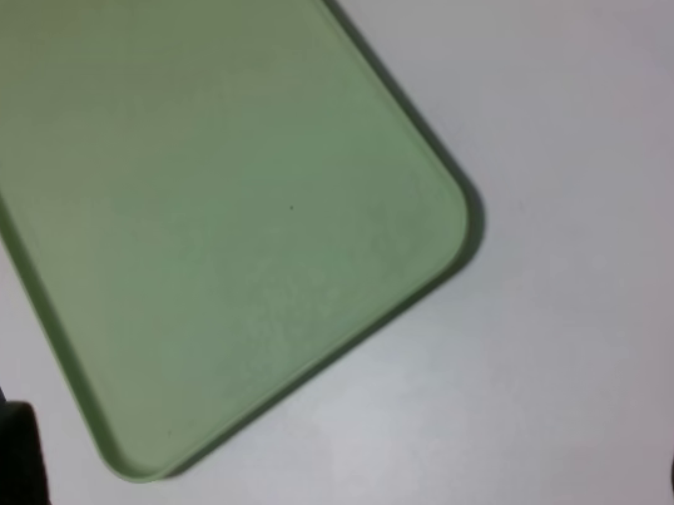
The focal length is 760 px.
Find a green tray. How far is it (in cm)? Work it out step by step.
Pixel: (217, 198)
Edges: (16, 266), (357, 42)
Size in pixels = √((357 - 16)² + (266 - 42)²) = 408 px
Real size ≈ 27.1 cm
Depth = focal length × real size / size in pixels = 760 × 27.1 / 408 = 50.5 cm
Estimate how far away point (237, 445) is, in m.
0.439
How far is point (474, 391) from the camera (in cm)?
39.1
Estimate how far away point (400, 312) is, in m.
0.412
